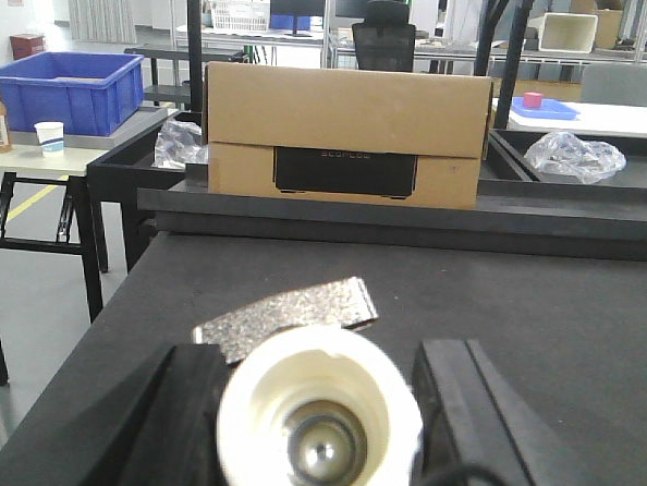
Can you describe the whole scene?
A round white object with a shiny metallic centre sits between two dark gripper fingers above a dark tabletop, with a flat speckled piece just behind it. A long brown cardboard box stands at the far edge of the table, with crumpled clear plastic on either side. Behind that is a room with more tables, plastic containers, monitors and a black office chair.
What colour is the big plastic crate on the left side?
The crate is blue.
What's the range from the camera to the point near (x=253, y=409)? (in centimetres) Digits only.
9.6
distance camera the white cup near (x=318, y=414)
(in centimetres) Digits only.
10.6
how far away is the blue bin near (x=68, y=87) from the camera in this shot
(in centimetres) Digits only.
136.2
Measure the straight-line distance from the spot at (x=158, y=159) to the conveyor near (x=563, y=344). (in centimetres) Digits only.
102.8
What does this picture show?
A gripper holds a round white object with a metallic centre over a dark table, with a large cardboard box at the back and a cluttered workspace beyond.
